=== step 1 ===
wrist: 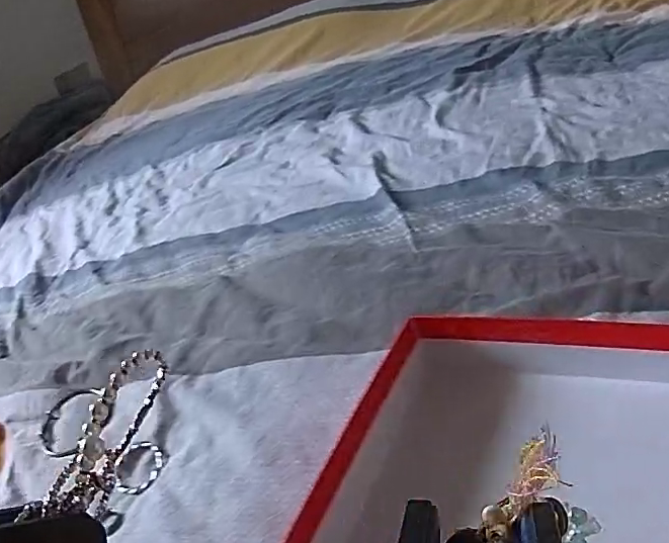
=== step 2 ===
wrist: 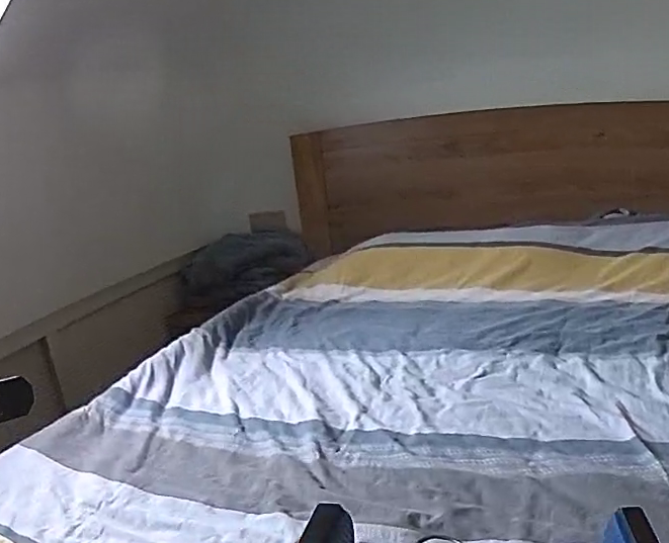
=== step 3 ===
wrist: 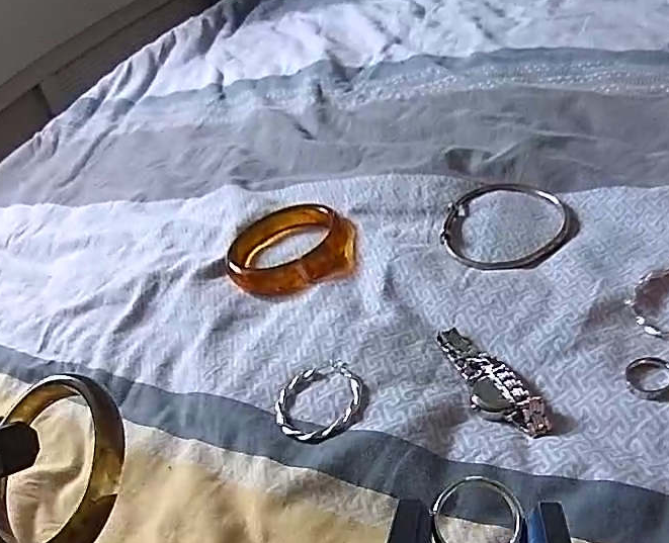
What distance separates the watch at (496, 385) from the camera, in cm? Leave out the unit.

24.3

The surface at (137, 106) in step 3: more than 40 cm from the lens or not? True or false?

true

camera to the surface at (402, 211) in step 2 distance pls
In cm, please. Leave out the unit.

219.5

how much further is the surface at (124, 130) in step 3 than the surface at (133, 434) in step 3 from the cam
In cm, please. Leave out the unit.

46.6

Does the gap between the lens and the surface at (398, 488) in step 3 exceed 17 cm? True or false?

true

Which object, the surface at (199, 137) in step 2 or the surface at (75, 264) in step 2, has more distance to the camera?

surface at (199, 137) in step 2

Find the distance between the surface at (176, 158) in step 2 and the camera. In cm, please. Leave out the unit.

238.0

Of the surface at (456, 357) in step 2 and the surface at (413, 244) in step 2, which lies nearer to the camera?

surface at (456, 357) in step 2

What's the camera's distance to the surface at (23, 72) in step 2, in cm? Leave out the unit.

174.2

